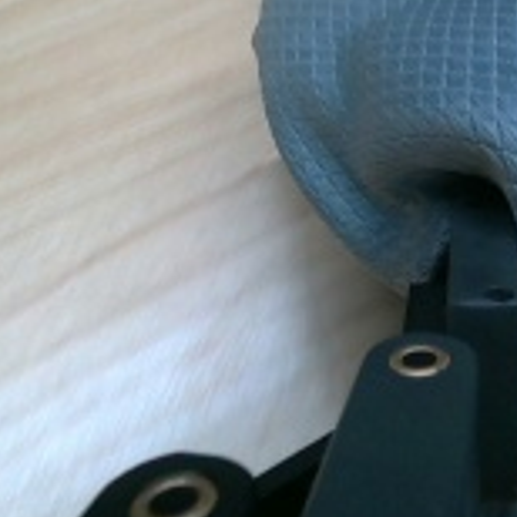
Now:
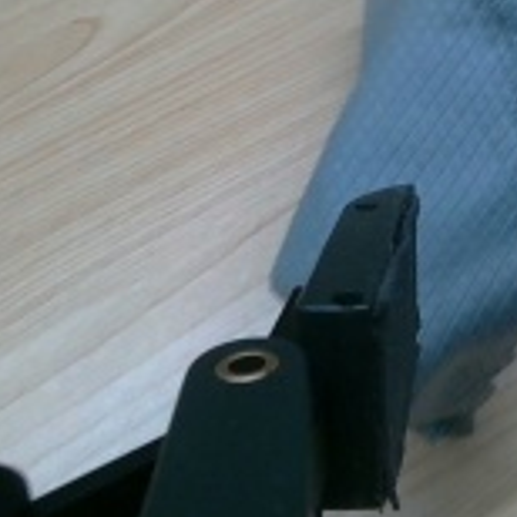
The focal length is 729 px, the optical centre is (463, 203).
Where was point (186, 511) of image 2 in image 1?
on the gripper
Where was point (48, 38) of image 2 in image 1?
out of view
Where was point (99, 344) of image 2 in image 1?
out of view
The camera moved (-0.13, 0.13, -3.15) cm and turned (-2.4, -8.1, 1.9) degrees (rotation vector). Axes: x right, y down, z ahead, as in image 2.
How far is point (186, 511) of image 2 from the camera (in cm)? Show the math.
In image 1: it moves with the camera, so can't triangulate
Depth by eye ≈ 5.3 cm
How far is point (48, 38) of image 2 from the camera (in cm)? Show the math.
In image 1: out of view, so can't triangulate
Depth by eye ≈ 22.2 cm
